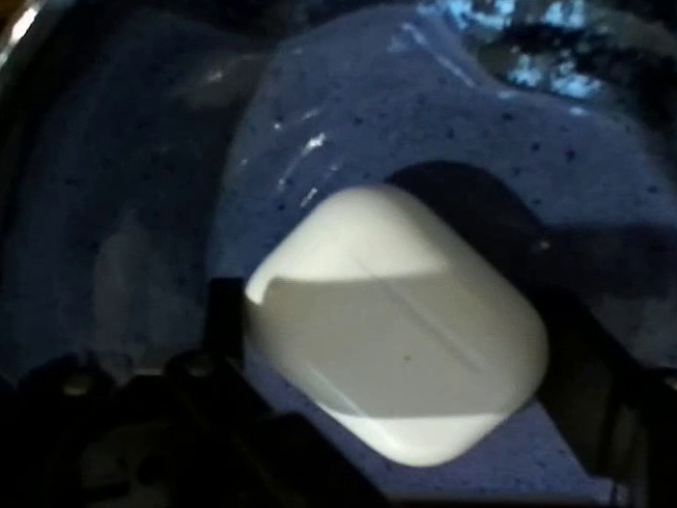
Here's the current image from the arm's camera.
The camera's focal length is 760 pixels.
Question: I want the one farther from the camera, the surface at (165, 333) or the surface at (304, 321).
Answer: The surface at (165, 333)

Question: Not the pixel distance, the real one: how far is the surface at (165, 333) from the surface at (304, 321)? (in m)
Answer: 0.043 meters

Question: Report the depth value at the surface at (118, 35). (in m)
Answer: 0.125 meters

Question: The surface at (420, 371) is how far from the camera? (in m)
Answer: 0.147 meters

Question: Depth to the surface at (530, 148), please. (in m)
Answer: 0.155 meters

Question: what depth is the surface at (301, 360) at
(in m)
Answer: 0.151 meters

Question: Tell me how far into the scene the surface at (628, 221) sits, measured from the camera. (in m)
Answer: 0.160 meters

